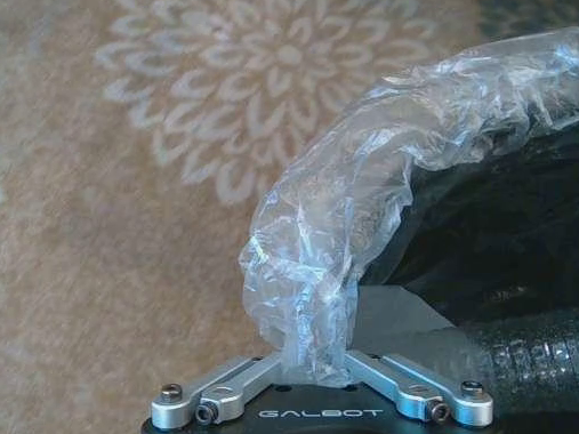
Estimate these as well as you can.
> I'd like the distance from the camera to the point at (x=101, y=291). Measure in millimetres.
433 mm.
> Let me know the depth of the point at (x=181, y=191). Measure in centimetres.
49 cm.
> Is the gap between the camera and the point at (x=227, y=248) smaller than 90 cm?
Yes.
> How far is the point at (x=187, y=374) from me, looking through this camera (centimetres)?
42 cm.
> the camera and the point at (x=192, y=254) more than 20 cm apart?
Yes.
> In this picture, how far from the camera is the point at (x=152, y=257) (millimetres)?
455 mm.
